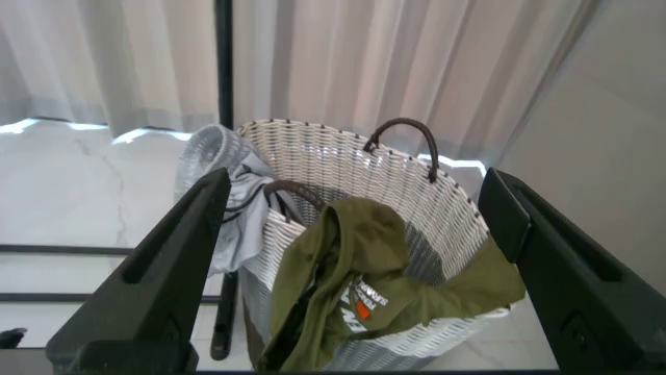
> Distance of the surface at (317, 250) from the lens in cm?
34.6 cm from the camera.
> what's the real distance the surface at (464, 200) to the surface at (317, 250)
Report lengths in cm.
About 30.7 cm, straight-line.
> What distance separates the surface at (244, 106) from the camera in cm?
Depth: 130.3 cm.
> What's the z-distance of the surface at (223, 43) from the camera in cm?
Its depth is about 52.8 cm.
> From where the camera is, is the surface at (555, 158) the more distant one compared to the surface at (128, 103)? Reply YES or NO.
NO.
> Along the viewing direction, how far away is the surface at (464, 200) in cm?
54.3 cm, roughly.
